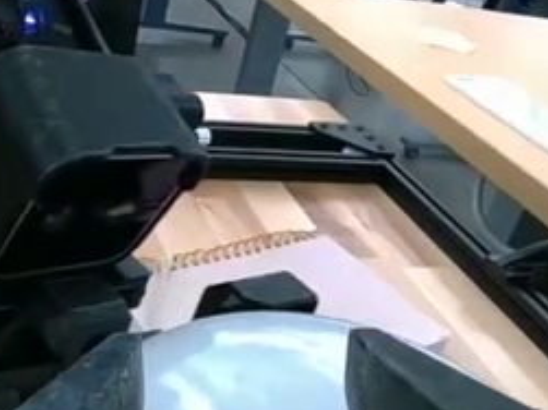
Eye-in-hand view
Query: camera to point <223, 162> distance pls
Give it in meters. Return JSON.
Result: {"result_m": 0.634}
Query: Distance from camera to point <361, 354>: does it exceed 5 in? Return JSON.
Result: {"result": false}
